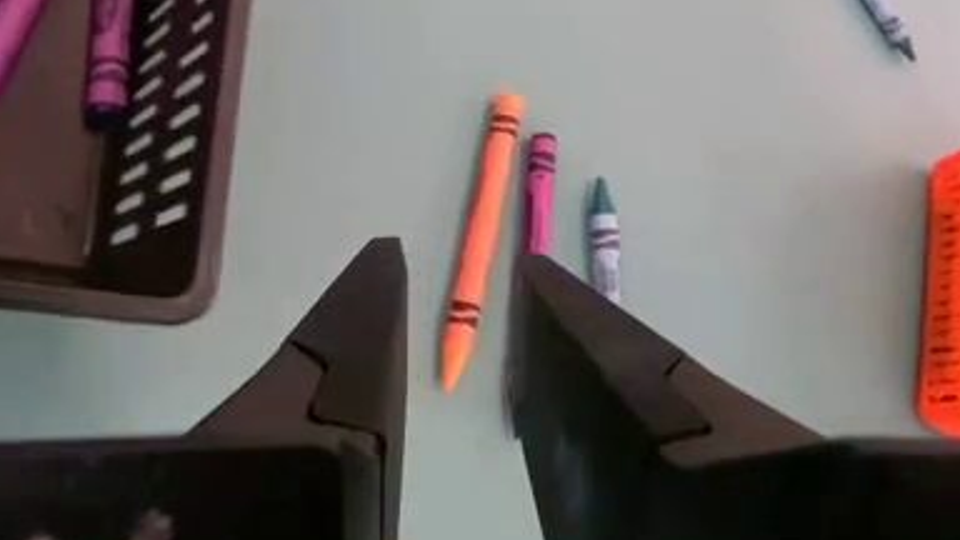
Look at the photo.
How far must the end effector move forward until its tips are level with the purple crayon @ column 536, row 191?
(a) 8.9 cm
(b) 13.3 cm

b

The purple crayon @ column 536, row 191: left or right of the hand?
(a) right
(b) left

a

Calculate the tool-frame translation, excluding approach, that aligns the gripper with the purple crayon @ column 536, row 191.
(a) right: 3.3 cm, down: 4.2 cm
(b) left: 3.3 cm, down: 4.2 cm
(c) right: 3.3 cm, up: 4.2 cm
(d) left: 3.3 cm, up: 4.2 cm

a

